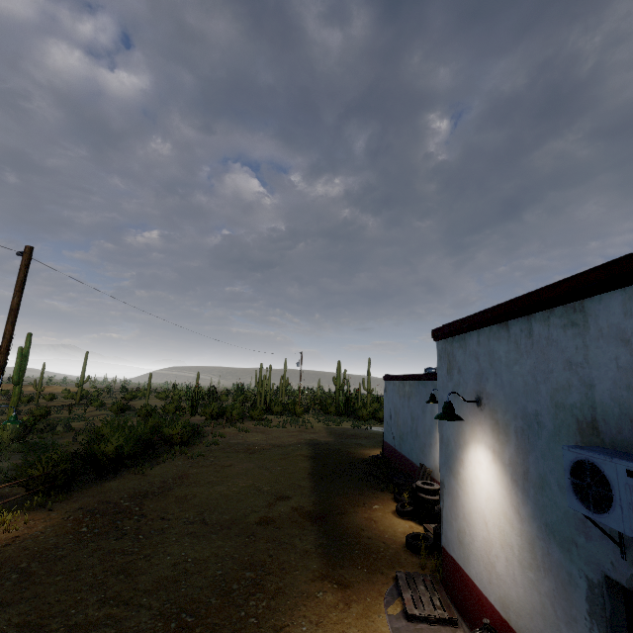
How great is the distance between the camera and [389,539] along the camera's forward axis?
25.9 feet

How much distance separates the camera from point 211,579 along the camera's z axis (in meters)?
6.01

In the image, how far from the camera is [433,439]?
10.7 metres

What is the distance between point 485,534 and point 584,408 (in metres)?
2.86

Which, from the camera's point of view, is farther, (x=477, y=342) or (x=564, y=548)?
(x=477, y=342)

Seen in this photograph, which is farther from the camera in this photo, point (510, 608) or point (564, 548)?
point (510, 608)

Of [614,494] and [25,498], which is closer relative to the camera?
[614,494]

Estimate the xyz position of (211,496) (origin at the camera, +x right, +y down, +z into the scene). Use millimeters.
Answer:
(-3440, 5862, 10336)

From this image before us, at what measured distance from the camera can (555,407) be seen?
3633mm

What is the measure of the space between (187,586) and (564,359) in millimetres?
7142

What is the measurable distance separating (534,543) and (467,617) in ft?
8.50

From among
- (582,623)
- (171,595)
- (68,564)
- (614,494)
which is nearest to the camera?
(614,494)

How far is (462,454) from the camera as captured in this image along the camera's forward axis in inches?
222

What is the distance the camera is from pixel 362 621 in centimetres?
518

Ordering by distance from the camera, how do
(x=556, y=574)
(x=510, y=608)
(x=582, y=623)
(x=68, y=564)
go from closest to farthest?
(x=582, y=623) → (x=556, y=574) → (x=510, y=608) → (x=68, y=564)

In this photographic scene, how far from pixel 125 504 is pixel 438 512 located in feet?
29.7

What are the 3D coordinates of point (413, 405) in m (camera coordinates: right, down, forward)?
(3.94, 3.58, 12.79)

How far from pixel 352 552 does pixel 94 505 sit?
7.95m

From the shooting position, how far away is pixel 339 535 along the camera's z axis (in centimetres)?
802

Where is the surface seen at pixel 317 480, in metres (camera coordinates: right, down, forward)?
(0.06, 6.41, 12.40)

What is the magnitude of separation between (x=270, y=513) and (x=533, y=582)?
6986 mm

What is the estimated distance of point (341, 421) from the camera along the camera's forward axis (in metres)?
35.9

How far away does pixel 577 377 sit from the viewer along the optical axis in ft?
11.0
